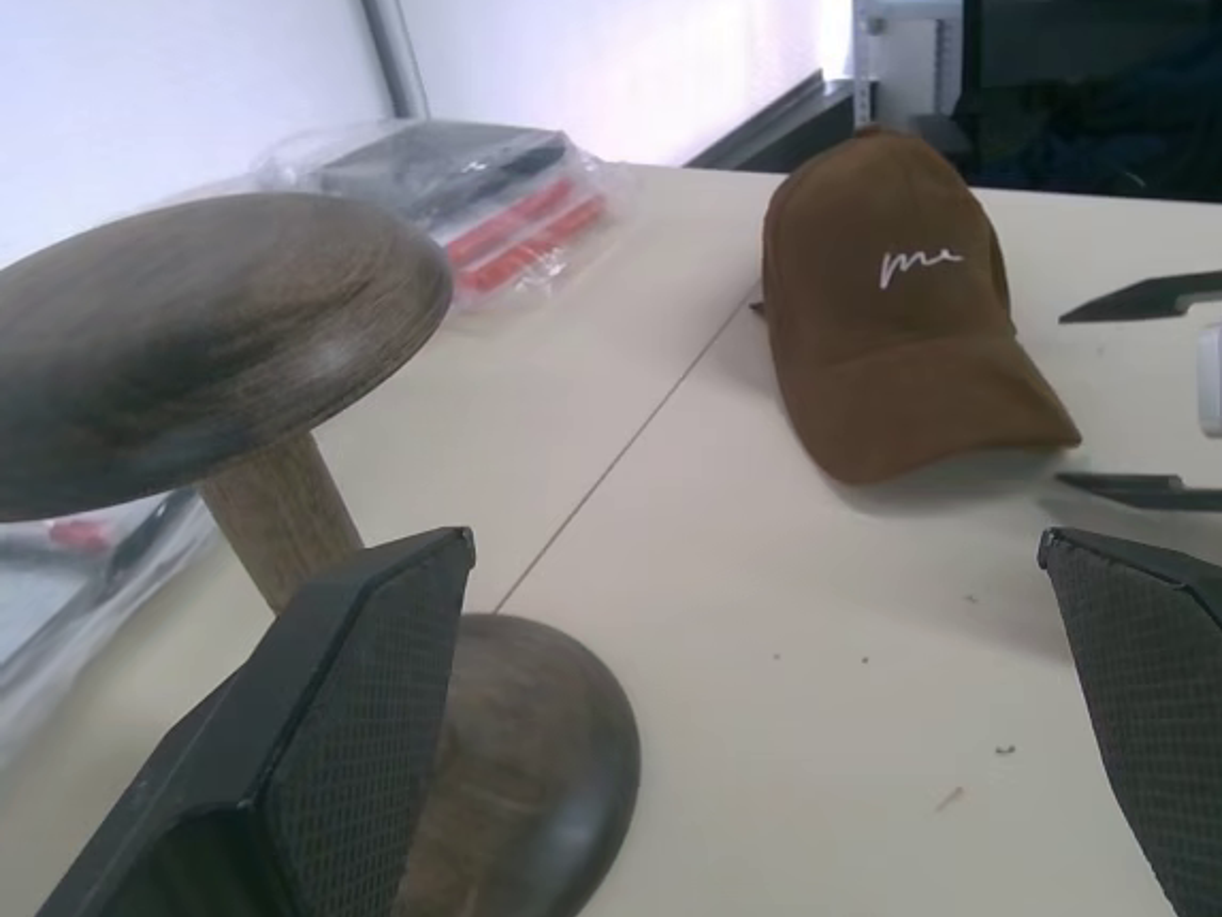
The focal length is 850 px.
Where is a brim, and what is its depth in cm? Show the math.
Position in the image: (898, 410)
Endpoints: (795, 423), (1053, 395)
Apparent span = sqrt((1053 - 795)^2 + (423 - 395)^2) = 260 px
True span ≈ 12.4 cm
Distance from the camera = focal length * true span / apparent span = 850 * 12.4 / 260 = 40.5 cm
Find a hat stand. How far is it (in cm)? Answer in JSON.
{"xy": [182, 342], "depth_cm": 14.9}
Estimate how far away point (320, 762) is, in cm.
6.4
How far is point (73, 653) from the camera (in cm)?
34.2
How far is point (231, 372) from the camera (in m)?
0.15
